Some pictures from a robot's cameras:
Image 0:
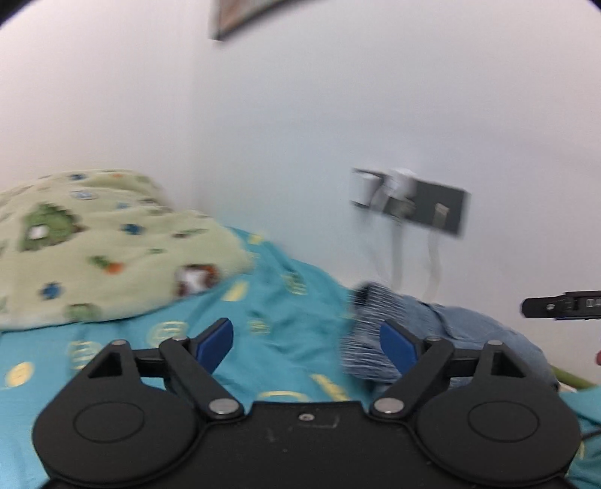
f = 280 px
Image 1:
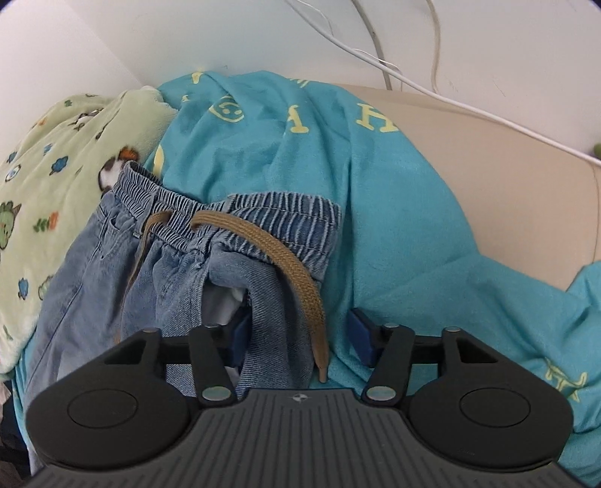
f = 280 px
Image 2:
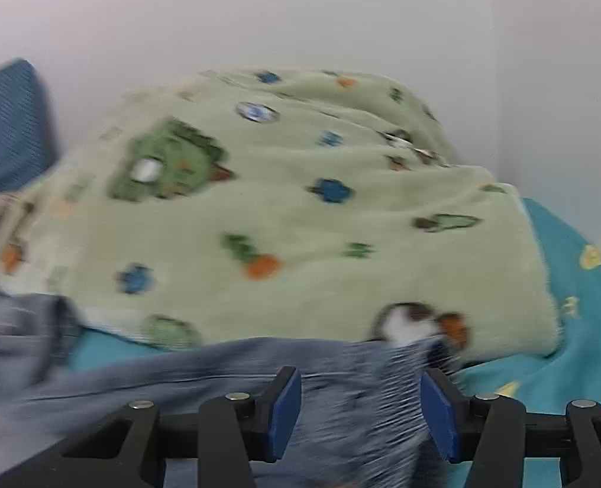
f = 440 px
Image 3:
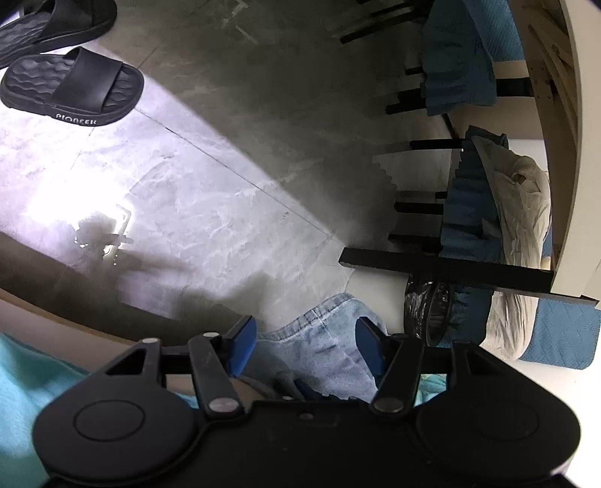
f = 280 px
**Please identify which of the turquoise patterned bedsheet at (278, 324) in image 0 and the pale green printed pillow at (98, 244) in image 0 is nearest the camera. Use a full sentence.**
Comparing the turquoise patterned bedsheet at (278, 324) in image 0 and the pale green printed pillow at (98, 244) in image 0, the smaller distance from the camera belongs to the turquoise patterned bedsheet.

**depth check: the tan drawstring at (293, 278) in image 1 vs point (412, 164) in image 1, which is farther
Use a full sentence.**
As for the tan drawstring at (293, 278) in image 1 and point (412, 164) in image 1, the farther away is point (412, 164) in image 1.

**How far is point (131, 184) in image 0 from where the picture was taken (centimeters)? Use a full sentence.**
Seen from the camera, point (131, 184) in image 0 lies at a depth of 84.3 centimeters.

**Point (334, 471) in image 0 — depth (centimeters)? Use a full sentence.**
The depth of point (334, 471) in image 0 is 4.1 centimeters.

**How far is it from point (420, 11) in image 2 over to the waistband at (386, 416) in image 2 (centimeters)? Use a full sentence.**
Point (420, 11) in image 2 and the waistband at (386, 416) in image 2 are 92.8 centimeters apart.

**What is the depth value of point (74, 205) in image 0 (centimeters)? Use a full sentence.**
The range from the camera to point (74, 205) in image 0 is 52.6 centimeters.

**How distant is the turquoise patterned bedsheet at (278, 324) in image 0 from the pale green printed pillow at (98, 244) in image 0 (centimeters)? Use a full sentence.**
From the pale green printed pillow at (98, 244) in image 0 to the turquoise patterned bedsheet at (278, 324) in image 0 it is 45.0 centimeters.

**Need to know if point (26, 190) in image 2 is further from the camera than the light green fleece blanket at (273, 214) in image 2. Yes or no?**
Yes.

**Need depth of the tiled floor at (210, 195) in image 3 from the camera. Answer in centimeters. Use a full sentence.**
Relative to the camera, the tiled floor at (210, 195) in image 3 sits at a depth of 49.6 centimeters.

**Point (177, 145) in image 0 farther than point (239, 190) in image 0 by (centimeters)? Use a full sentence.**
Relative to point (239, 190) in image 0, point (177, 145) in image 0 is further back by 14.8 centimeters.

